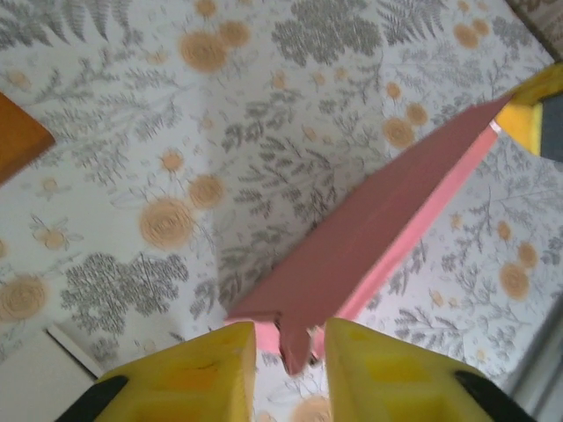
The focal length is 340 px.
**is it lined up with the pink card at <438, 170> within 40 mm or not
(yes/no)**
no

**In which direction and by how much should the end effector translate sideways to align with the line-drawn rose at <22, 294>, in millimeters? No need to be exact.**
Approximately 179 mm to the left.

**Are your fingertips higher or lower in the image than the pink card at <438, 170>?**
The fingertips are lower in the image.

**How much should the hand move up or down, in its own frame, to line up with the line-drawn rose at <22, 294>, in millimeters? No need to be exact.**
It's 79 mm down.

